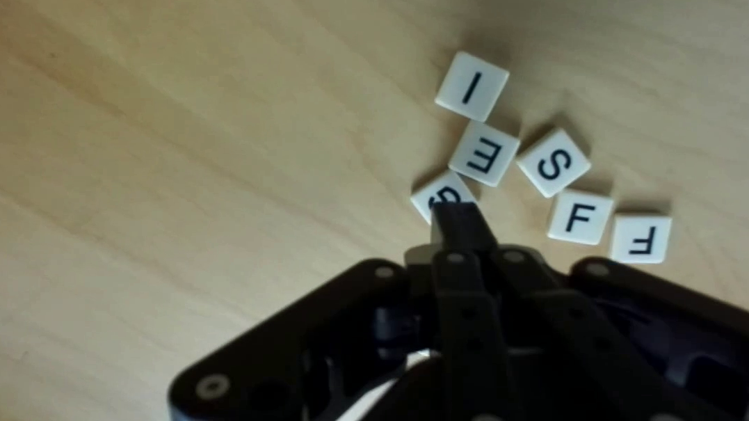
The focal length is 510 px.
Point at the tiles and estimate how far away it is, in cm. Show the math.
Pixel: (485, 154)
Edge pixels: (459, 141), (508, 166)
Apparent span = sqrt((508 - 459)^2 + (166 - 141)^2) = 55 px
Actual span ≈ 1.9 cm
Distance from the camera = focal length * actual span / apparent span = 510 * 1.9 / 55 = 17.6 cm
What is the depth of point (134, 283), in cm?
20.2
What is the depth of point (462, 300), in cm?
10.2
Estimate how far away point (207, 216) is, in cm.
19.0
